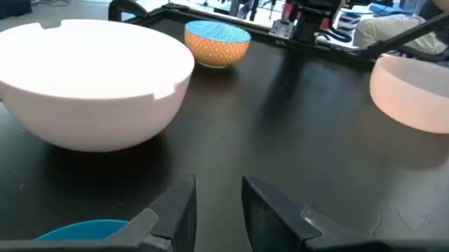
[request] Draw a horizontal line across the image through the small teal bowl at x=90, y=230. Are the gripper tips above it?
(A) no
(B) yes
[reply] (B)
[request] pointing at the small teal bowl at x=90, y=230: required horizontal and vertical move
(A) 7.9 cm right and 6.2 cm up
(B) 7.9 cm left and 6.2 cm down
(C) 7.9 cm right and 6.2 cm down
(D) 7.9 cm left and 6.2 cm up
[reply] (B)
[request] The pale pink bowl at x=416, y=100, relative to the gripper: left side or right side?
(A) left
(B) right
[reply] (B)
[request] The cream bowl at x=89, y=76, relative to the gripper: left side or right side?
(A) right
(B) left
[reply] (B)
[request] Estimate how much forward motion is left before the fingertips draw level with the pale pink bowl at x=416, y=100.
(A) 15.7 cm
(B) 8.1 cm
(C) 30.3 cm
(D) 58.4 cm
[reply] (C)
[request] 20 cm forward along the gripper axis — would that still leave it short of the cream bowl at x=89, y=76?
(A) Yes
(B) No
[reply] (A)
